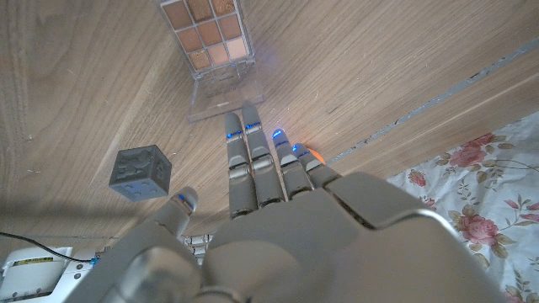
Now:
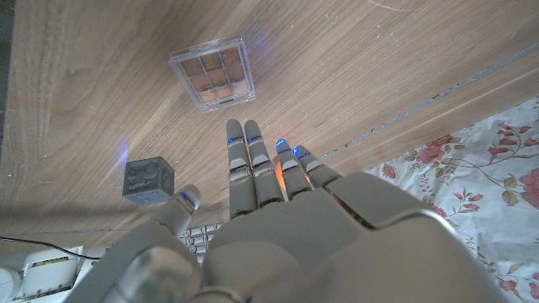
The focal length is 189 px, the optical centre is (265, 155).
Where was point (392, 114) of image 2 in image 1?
[421, 99]
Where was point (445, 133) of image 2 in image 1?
[485, 131]
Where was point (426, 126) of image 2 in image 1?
[462, 119]
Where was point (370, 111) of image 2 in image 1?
[393, 94]
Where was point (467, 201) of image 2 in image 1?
[526, 211]
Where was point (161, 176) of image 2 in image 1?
[153, 166]
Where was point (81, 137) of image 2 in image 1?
[65, 114]
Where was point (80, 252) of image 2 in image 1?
[68, 253]
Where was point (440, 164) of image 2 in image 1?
[482, 167]
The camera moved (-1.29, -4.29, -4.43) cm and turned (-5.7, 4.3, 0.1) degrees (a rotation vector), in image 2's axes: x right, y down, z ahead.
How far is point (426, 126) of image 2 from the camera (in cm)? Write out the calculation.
Same point in image 1: (462, 119)
Lens distortion: small
With the camera's turn undone = (462, 119) rotated by (5.7, -4.3, -0.1) degrees = (438, 102)
Shift in y = 102 − 126 = -24 px
Pixels from centre = 102 − 155 = -53 px
Depth = (focal length × move down − pixels from centre × move ahead) ÷ shift = (189 × (-4.29) − (-53) × (-4.43)) ÷ (-24) = (-810.81 − 234.79) ÷ (-24) = -1045.6 ÷ (-24) = 43.6 cm
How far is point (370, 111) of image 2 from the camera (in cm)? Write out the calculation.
Same point in image 1: (393, 94)
Lens distortion: small
With the camera's turn undone = (393, 94) rotated by (5.7, -4.3, -0.1) degrees = (377, 76)
Shift in y = 76 − 111 = -35 px
Pixels from centre = 76 − 155 = -79 px
Depth = (focal length × move down − pixels from centre × move ahead) ÷ shift = (189 × (-4.29) − (-79) × (-4.43)) ÷ (-35) = (-810.81 − 349.97) ÷ (-35) = -1160.78 ÷ (-35) = 33.2 cm
